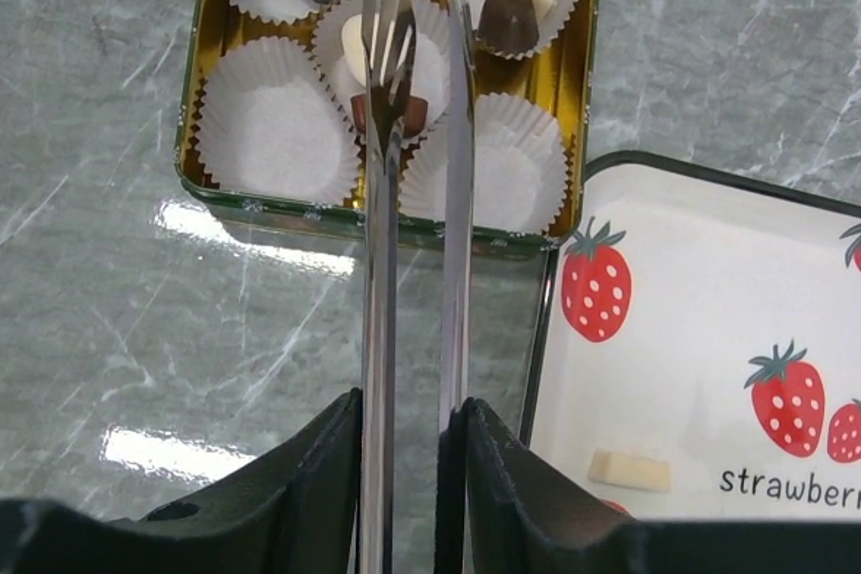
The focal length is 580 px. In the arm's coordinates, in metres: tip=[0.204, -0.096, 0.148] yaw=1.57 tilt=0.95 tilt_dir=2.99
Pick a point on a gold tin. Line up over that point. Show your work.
Gold tin: pixel (554, 79)
Going straight down, the gripper lands at: (369, 389)
Gap right in the picture ≈ 0.092 m
Gap up in the picture ≈ 0.161 m
Picture right, in the arm's axes = (cos(yaw), sin(yaw)) = (cos(1.57), sin(1.57)) = (0.001, 1.000)
Picture up, in the arm's axes = (-sin(yaw), cos(yaw)) = (-1.000, 0.001)
Move = gap right × picture right + gap up × picture up = 0.092 × (0.001, 1.000) + 0.161 × (-1.000, 0.001) = (-0.161, 0.092) m
Goal = tip + move = (0.204, -0.096) + (-0.161, 0.092) = (0.043, -0.004) m
Distance to move = √((-0.161)² + 0.092²) = 0.185 m
Lined up to begin with (within 0.02 m)? 0.185 ≥ 0.02, so no
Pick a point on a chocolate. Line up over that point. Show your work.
Chocolate: pixel (508, 30)
Going straight down, the gripper lands at: (369, 389)
Gap right in the picture ≈ 0.061 m
Gap up in the picture ≈ 0.173 m
Picture right, in the arm's axes = (cos(yaw), sin(yaw)) = (cos(1.57), sin(1.57)) = (0.001, 1.000)
Picture up, in the arm's axes = (-sin(yaw), cos(yaw)) = (-1.000, 0.001)
Move = gap right × picture right + gap up × picture up = 0.061 × (0.001, 1.000) + 0.173 × (-1.000, 0.001) = (-0.173, 0.061) m
Goal = tip + move = (0.204, -0.096) + (-0.173, 0.061) = (0.031, -0.035) m
Distance to move = √((-0.173)² + 0.061²) = 0.183 m
Lined up to begin with (within 0.02 m)? 0.183 ≥ 0.02, so no
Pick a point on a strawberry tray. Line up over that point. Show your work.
Strawberry tray: pixel (721, 374)
Going straight down, the gripper lands at: (369, 389)
Gap right in the picture ≈ 0.192 m
Gap up in the picture ≈ 0.009 m
Picture right, in the arm's axes = (cos(yaw), sin(yaw)) = (cos(1.57), sin(1.57)) = (0.001, 1.000)
Picture up, in the arm's axes = (-sin(yaw), cos(yaw)) = (-1.000, 0.001)
Move = gap right × picture right + gap up × picture up = 0.192 × (0.001, 1.000) + 0.009 × (-1.000, 0.001) = (-0.009, 0.192) m
Goal = tip + move = (0.204, -0.096) + (-0.009, 0.192) = (0.195, 0.096) m
Distance to move = √((-0.009)² + 0.192²) = 0.192 m
Lined up to begin with (within 0.02 m)? 0.192 ≥ 0.02, so no
